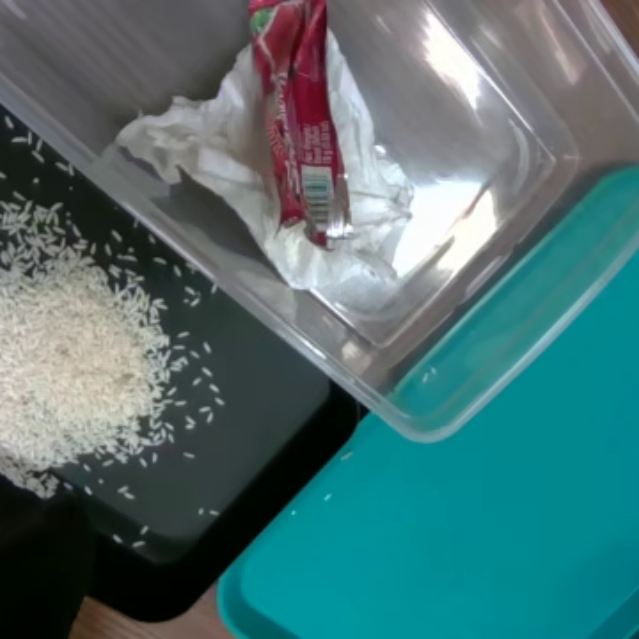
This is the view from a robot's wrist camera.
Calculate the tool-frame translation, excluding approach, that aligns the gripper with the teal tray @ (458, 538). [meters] right by 0.062, down by 0.248
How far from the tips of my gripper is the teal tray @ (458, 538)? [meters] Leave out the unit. 0.345
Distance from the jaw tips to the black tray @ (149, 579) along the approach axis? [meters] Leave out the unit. 0.180
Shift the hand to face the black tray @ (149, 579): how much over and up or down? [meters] left by 0.139, down by 0.230
